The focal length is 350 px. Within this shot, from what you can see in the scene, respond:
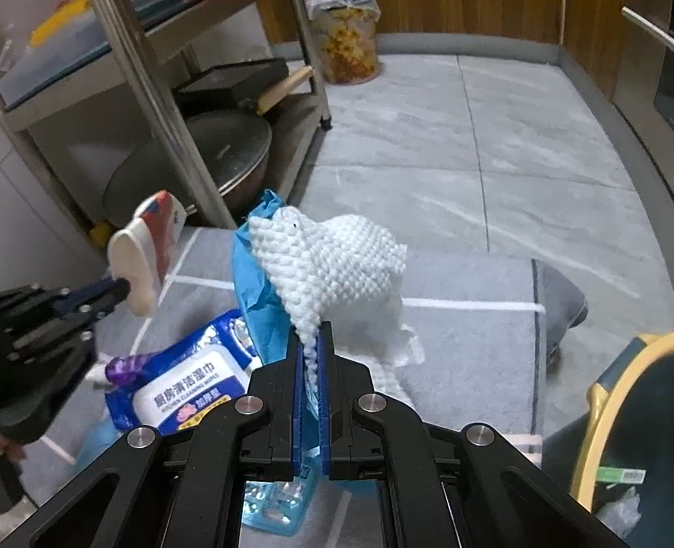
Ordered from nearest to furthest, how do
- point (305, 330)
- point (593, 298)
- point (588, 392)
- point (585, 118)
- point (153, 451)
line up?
point (153, 451) → point (305, 330) → point (588, 392) → point (593, 298) → point (585, 118)

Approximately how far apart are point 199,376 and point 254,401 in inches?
8.04

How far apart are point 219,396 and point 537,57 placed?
4.950 ft

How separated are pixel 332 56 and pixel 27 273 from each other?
1062 millimetres

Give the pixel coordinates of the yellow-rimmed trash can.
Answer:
[672, 454]

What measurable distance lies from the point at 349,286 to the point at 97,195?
0.738 metres

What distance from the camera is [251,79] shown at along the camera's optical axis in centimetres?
62.7

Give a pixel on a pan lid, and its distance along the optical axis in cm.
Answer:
(233, 147), 51.4 cm

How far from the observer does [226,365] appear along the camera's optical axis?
0.873 ft

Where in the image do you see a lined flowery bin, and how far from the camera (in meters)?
(348, 39), 0.920 meters

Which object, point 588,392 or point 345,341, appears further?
point 588,392

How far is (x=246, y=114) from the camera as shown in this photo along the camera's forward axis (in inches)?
23.06

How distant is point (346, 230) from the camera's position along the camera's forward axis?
0.153 meters

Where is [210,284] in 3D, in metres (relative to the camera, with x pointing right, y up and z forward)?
(-0.136, -0.012, 0.358)

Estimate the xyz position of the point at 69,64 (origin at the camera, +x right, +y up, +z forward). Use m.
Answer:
(-0.291, 0.226, 0.242)

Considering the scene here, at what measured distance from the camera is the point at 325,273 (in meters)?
0.128

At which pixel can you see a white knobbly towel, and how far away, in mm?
(339, 268), 134 mm

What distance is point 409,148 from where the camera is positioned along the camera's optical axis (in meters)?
0.808

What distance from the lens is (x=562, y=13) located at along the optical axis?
81.2 centimetres

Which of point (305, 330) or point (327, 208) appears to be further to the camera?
point (327, 208)

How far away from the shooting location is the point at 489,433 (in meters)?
0.068
